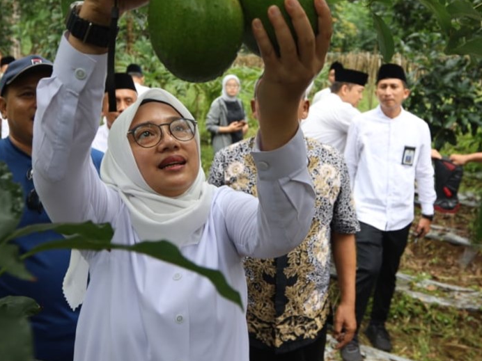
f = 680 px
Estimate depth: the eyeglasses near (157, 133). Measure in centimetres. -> About 147 cm.
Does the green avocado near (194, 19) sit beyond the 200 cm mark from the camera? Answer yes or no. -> no
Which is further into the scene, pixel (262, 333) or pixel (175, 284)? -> Pixel (262, 333), by depth.
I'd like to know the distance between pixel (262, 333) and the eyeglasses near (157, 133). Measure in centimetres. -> Roughly 76 cm in a straight line.
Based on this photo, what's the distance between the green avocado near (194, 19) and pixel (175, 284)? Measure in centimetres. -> I'd say 69 cm.
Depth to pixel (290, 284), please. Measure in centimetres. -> I'd say 190 cm.
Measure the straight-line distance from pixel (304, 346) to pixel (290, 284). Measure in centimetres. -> Around 18 cm, point to point.
